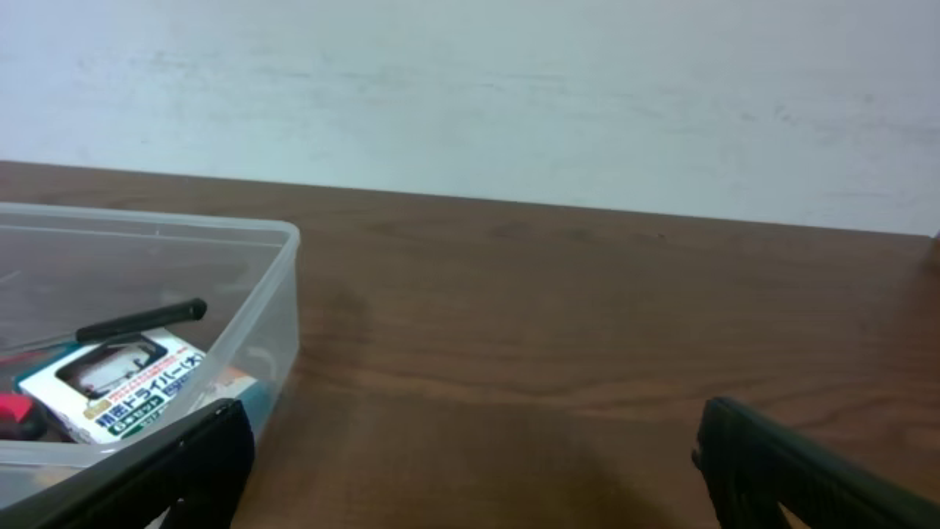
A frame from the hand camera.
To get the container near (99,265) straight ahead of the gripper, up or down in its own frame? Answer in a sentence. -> It's down in the gripper's frame.
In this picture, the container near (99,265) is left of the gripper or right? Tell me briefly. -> Going by the photo, left.
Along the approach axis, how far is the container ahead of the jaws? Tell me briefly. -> 0.228 m.
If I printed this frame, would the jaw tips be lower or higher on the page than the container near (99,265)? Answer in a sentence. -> The jaw tips are lower in the frame.
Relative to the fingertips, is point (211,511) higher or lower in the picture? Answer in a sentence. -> Point (211,511) is lower in the picture.
